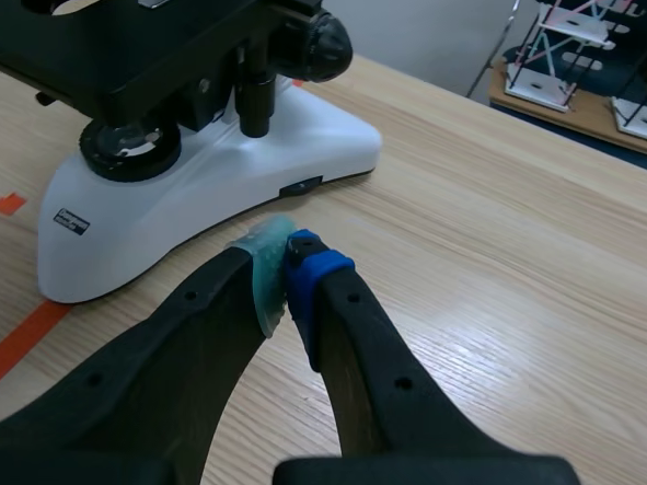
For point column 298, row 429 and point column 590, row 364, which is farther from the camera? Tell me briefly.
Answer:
I think point column 590, row 364.
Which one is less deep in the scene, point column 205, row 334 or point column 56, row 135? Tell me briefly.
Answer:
That would be point column 205, row 334.
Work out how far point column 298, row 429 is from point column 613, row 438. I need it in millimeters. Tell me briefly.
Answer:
roughly 223 millimeters
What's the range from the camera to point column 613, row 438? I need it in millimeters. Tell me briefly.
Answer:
The depth is 298 millimeters.
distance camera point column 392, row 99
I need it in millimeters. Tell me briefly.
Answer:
It's about 496 millimeters away.
